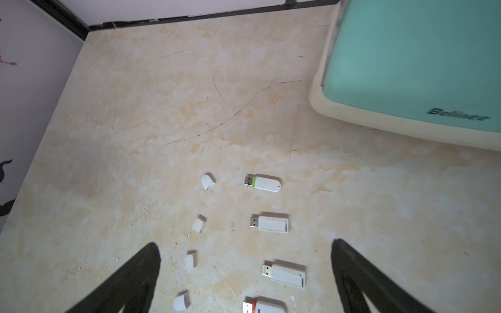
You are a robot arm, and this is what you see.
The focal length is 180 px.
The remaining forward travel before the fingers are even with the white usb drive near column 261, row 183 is 6 in.
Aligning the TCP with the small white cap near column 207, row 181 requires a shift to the left.
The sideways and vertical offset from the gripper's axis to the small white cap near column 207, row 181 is 2 in left and 3 in down.
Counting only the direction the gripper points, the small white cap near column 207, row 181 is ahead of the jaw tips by 7 in.
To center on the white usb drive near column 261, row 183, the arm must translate right.
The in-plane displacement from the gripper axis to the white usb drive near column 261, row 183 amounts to 1 in right and 3 in down.
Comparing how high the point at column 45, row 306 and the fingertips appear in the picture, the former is lower.
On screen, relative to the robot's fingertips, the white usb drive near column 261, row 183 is higher.
